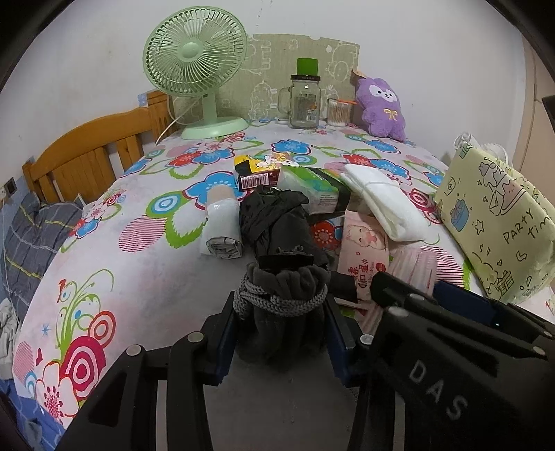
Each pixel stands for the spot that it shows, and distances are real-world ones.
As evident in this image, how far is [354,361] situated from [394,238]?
0.11m

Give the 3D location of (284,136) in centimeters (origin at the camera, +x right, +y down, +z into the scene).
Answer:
(1.0, -22.2, 41.1)

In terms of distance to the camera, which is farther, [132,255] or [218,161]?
[218,161]

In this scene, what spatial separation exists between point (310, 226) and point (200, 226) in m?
0.10

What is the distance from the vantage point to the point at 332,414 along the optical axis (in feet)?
0.27

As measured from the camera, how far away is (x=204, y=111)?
43.3cm

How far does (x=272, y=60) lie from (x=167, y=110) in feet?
1.10

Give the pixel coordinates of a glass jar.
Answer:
(305, 101)

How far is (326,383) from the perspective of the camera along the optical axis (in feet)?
0.31

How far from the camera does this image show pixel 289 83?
496 millimetres

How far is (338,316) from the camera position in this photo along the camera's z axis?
84mm

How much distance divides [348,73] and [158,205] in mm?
636

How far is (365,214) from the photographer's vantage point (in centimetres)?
18.3

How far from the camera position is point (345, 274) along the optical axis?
0.457 ft

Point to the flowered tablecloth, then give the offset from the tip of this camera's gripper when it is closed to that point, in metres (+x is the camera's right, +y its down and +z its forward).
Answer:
(138, 277), offset (-0.114, -0.006, 0.014)

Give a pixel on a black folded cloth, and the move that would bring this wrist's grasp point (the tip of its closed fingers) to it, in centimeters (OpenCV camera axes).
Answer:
[277, 222], offset (-0.1, -4.9, 1.4)

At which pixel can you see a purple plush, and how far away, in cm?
(381, 107), 43.9 cm

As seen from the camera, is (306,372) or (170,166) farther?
(170,166)

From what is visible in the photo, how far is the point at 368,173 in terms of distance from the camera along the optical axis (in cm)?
18.1

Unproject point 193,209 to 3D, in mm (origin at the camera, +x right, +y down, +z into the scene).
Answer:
(-92, -36, 212)

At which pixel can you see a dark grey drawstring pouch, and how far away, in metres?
[283, 291], 0.082 metres

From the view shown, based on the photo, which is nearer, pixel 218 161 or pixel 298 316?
pixel 298 316

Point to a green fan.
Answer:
(197, 62)
